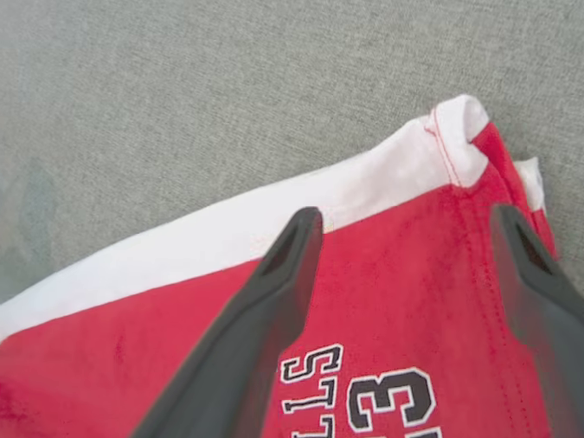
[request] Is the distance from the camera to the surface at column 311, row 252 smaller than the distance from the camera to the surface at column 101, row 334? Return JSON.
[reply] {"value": true}
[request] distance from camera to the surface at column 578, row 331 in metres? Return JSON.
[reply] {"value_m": 0.064}
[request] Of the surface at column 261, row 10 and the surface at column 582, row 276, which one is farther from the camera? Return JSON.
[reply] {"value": "surface at column 261, row 10"}
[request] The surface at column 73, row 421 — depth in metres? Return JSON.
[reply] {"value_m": 0.222}
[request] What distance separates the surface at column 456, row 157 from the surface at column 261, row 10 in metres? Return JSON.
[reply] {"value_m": 0.133}
